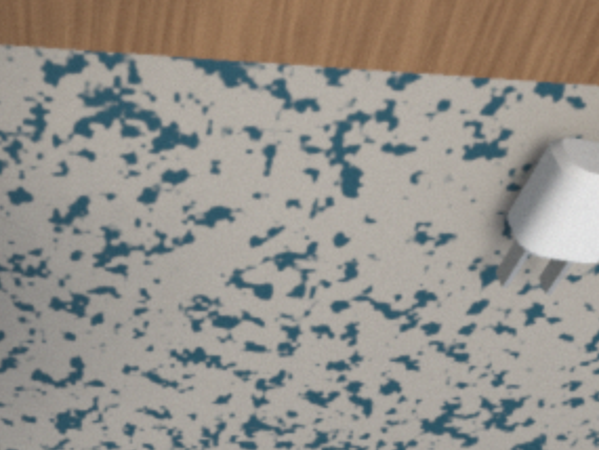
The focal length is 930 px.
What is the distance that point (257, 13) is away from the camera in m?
0.209

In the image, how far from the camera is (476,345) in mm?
293

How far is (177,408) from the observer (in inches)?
11.71

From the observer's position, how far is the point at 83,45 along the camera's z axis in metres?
0.208

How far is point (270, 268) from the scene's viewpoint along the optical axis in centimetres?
26.1

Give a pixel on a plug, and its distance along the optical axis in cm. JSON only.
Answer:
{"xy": [572, 207], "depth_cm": 23.5}

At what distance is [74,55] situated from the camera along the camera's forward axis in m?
0.210
